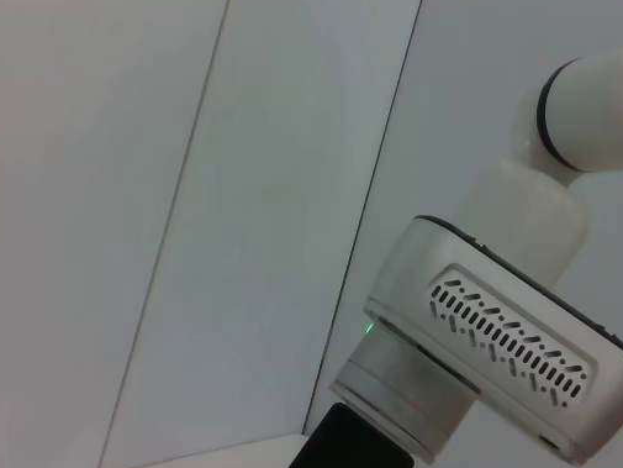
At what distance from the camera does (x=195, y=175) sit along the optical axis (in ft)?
2.213

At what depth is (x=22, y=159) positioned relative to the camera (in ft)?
1.649

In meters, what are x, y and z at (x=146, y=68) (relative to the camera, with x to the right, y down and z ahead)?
(-0.130, -0.130, 0.587)

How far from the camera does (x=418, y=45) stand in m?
1.022

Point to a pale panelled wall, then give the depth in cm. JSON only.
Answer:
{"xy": [91, 175], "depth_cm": 56.2}

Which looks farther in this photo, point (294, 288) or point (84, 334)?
point (294, 288)

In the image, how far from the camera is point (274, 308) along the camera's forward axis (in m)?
0.868

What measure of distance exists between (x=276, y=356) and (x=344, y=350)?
5.58 inches

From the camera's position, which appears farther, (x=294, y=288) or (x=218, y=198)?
(x=294, y=288)

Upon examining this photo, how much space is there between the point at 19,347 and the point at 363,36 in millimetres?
558

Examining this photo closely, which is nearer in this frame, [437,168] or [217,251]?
[217,251]

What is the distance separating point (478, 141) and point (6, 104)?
63.9cm

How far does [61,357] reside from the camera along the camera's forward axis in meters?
0.578

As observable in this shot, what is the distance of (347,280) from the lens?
3.365 feet

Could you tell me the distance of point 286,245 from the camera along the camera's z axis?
0.857 m

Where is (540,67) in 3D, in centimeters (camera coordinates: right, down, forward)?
(28.5, -20.8, 94.7)

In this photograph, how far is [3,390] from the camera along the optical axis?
0.536 metres

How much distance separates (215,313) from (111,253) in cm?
18.0
